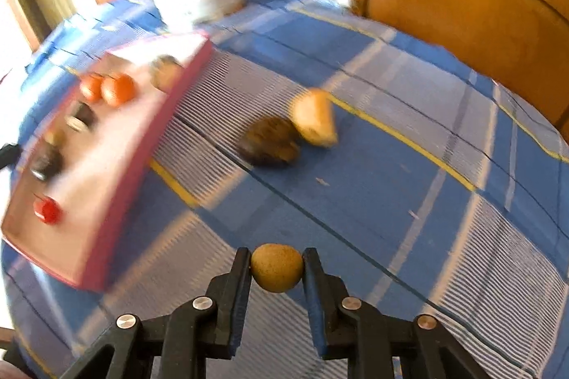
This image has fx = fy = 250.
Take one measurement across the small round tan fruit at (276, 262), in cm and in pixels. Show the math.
Physical size: about 2.3 cm
Edges: (276, 243), (276, 293)
Size in pixels = 293 - 243 = 50 px
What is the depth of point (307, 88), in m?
0.24
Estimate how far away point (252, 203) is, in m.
0.18
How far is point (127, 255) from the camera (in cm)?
16.1
